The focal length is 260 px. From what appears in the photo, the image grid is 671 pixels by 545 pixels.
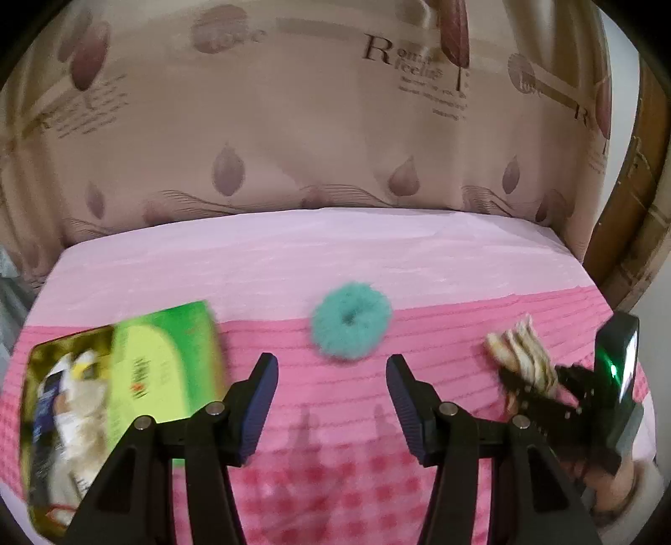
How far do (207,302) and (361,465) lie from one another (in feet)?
0.759

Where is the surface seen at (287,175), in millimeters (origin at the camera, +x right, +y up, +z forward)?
(-68, 174, 364)

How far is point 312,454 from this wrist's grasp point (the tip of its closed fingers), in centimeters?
10.5

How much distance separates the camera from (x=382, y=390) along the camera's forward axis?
21.5cm

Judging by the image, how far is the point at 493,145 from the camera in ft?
1.119

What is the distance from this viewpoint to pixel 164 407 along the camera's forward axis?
0.421ft

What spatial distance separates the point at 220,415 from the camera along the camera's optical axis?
0.232 ft

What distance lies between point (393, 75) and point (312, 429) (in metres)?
0.425

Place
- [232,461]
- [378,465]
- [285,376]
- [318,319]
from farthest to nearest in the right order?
[318,319] > [285,376] > [378,465] > [232,461]

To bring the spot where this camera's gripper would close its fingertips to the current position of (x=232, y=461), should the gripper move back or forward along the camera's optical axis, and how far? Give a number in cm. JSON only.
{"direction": "back", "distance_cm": 6.9}

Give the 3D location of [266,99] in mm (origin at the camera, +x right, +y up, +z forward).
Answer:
(-87, 255, 268)

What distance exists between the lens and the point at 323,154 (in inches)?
13.58

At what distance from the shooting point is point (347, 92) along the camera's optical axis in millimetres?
275

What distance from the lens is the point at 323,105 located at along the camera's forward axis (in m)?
0.287

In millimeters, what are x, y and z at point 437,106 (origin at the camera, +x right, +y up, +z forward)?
(148, 255, 270)

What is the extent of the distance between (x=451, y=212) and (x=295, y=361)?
38.3cm

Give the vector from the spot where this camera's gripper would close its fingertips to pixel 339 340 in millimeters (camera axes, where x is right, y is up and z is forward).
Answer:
(7, -10, 95)

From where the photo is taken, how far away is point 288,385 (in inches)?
8.36

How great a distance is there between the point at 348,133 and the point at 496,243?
315mm

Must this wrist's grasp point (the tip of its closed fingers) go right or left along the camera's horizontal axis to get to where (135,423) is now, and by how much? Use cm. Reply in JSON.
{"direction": "left", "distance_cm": 6.6}

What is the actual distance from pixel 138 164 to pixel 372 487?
0.510 m

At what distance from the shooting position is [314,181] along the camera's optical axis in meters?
0.377

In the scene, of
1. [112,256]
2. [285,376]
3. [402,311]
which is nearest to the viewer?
[285,376]

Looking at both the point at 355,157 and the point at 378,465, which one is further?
the point at 355,157

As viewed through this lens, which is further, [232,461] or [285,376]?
[285,376]

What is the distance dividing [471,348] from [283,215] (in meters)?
0.326

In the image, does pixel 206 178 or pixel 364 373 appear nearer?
pixel 364 373
